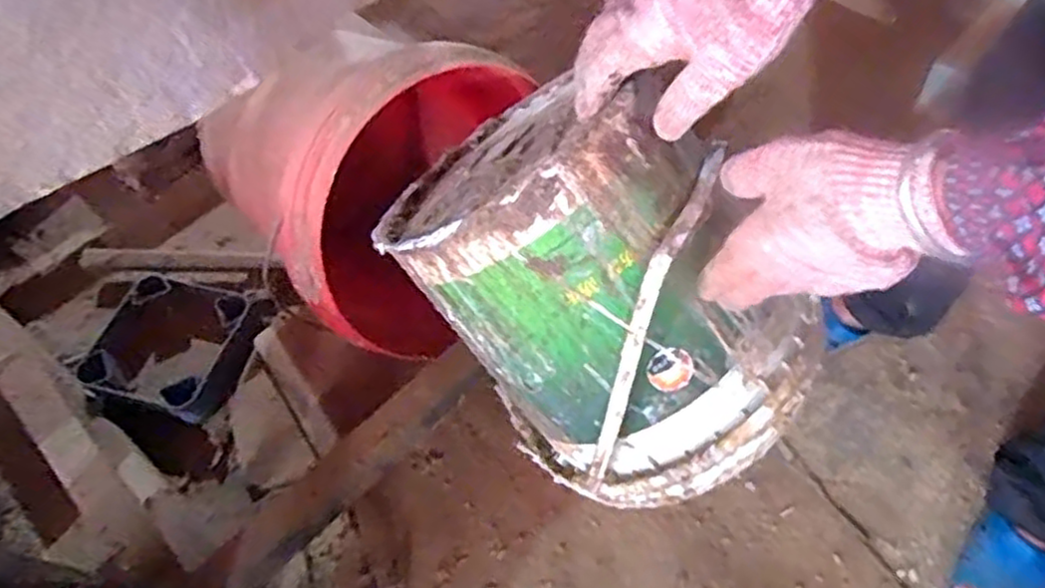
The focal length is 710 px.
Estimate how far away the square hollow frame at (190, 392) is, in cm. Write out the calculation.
Edges: (71, 368), (277, 308)
Physical size ~ 24.5 cm
Size in the image = sqrt((277 - 71)**2 + (368 - 308)**2) = 215 px
Distance = focal length * physical size / size in the image = 710 * 24.5 / 215 = 80.9 cm
